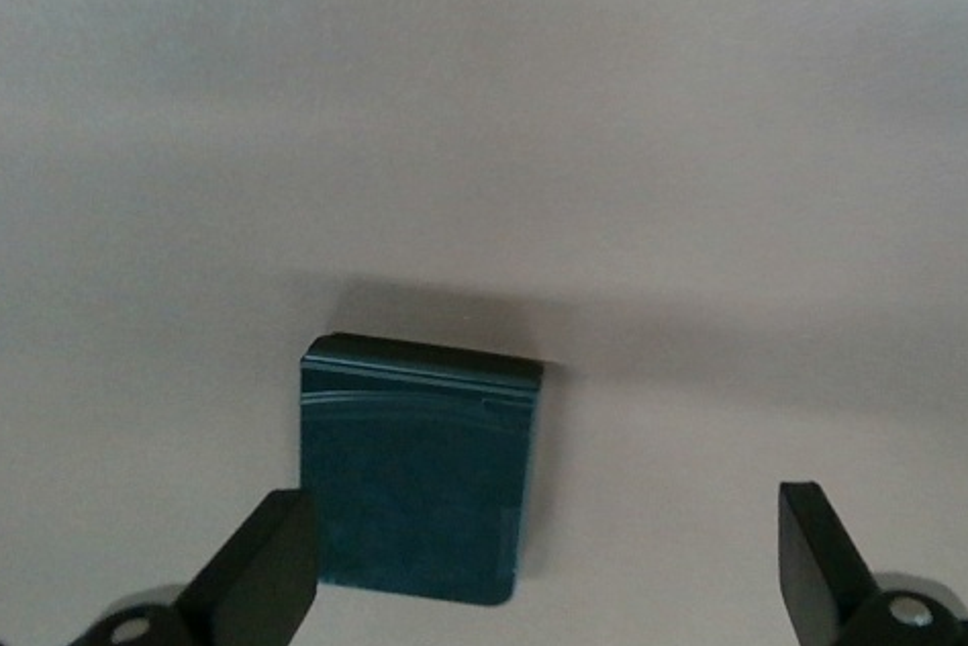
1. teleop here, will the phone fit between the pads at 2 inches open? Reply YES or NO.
NO
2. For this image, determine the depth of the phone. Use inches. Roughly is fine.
Approximately 10 inches.
